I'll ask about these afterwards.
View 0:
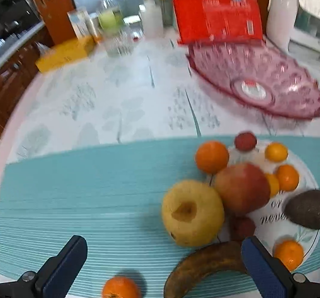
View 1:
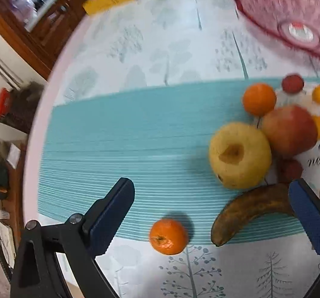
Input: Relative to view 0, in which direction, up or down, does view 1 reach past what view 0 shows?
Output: Down
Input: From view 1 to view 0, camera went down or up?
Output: Up
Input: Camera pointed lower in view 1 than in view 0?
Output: Yes
